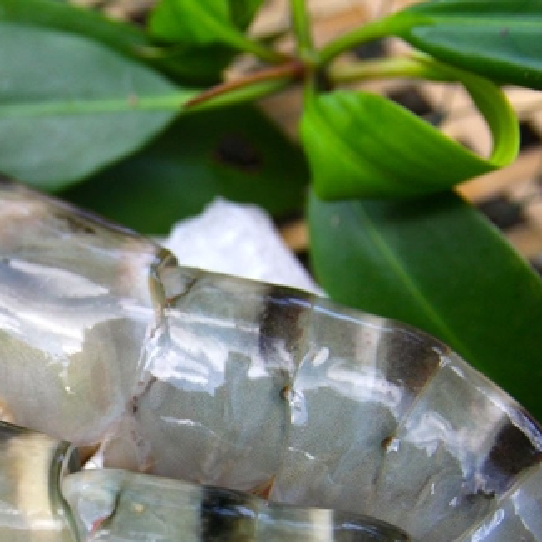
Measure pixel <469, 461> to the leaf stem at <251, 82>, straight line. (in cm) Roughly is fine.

Roughly 8 centimeters

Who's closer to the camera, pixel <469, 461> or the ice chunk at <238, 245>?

Pixel <469, 461>

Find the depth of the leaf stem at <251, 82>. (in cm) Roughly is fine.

Roughly 29 centimeters

